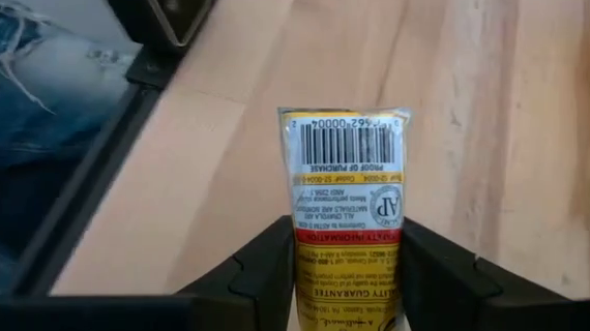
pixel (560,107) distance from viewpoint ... 18 centimetres
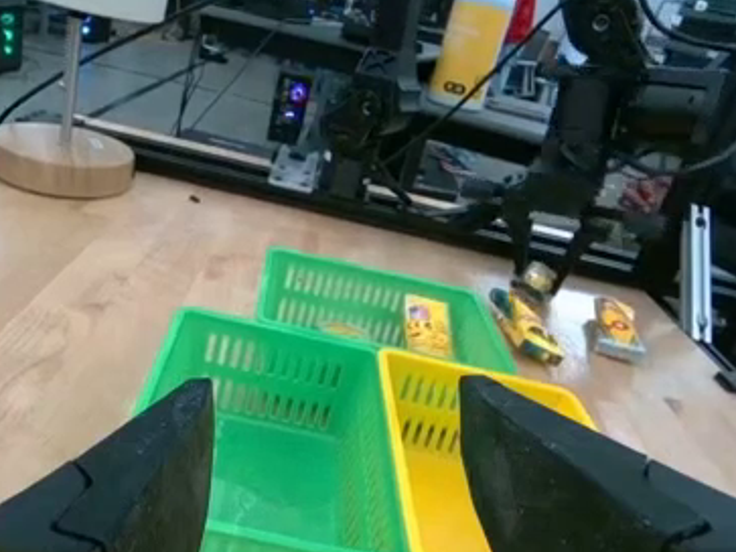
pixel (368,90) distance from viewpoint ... 69 centimetres
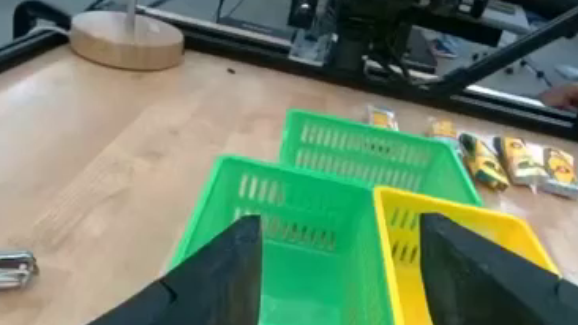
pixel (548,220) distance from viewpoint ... 50 centimetres
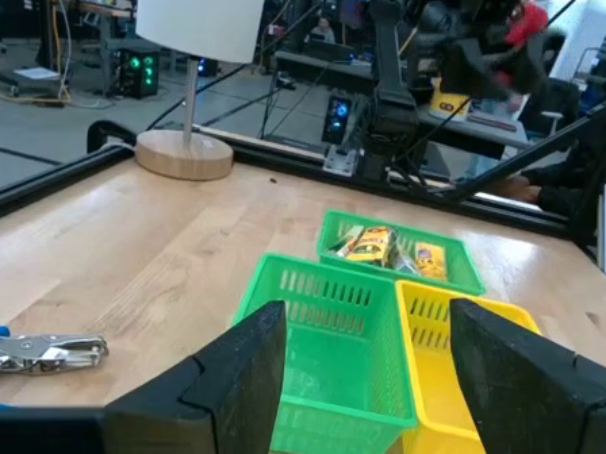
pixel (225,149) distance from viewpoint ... 70 centimetres
